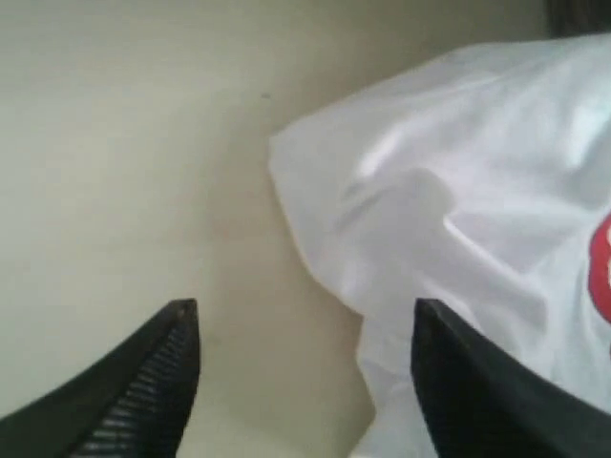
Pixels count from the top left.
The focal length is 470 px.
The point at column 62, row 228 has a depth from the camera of 19.6 cm.
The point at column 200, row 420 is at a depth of 19.9 cm.
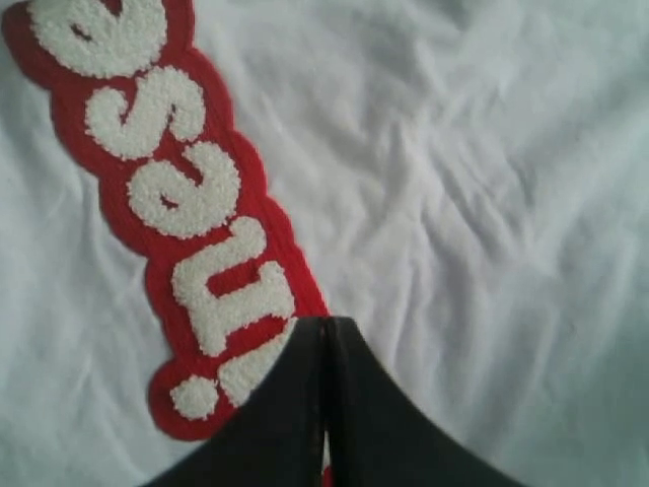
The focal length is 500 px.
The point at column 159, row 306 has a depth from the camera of 21.5 cm.
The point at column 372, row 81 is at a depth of 23.1 cm.
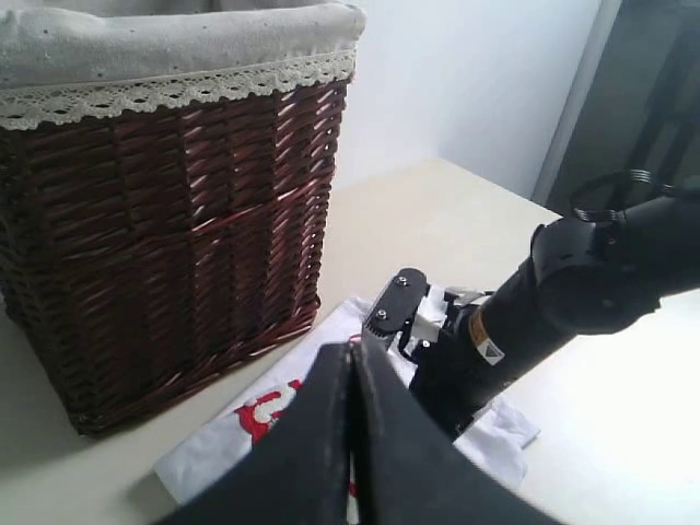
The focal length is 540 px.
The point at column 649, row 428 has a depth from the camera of 57.5 cm.
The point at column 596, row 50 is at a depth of 133.3 cm.
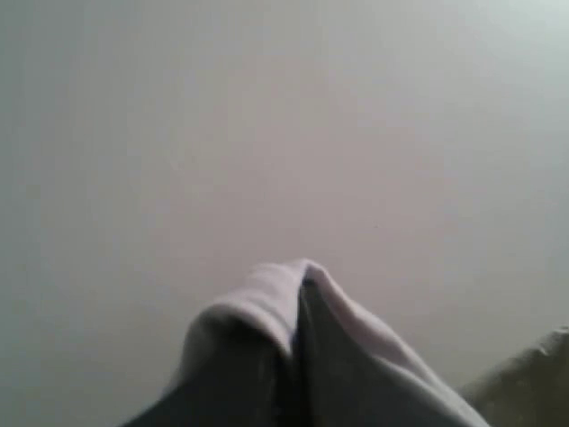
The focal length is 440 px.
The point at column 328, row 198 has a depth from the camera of 58.8 cm.
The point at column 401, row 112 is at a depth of 65.5 cm.
